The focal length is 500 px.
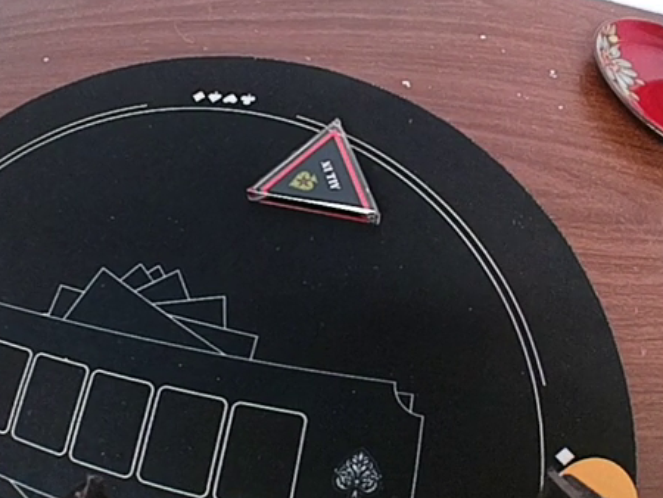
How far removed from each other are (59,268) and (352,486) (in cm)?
18.5

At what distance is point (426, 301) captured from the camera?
234mm

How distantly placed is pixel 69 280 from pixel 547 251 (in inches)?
9.91

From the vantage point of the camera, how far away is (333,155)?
0.882 ft

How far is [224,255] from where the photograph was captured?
0.808 ft

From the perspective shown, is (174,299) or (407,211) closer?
(174,299)

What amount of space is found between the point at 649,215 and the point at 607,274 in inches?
2.31

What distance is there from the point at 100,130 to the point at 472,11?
29.1 cm

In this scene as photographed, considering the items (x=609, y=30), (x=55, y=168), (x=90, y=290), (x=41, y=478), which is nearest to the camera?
(x=41, y=478)

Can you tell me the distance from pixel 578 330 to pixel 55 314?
264 millimetres

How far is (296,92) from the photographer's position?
0.302 metres

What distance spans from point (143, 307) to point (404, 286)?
127 mm

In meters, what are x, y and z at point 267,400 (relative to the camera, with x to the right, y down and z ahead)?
(-0.028, 0.066, 0.211)

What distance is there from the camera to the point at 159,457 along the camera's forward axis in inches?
7.76

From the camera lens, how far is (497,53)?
0.331 metres

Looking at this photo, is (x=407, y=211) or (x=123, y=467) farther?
(x=407, y=211)

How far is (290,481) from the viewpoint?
0.637 feet

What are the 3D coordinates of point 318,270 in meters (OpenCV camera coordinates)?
(-0.006, 0.010, 0.242)

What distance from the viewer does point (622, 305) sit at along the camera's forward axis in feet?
0.770

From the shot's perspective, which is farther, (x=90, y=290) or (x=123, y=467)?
(x=90, y=290)

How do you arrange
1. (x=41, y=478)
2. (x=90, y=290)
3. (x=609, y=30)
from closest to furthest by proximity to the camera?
(x=41, y=478) < (x=90, y=290) < (x=609, y=30)

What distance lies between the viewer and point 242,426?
20.5 centimetres

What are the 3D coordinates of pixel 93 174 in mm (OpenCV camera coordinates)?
(-141, -44, 273)
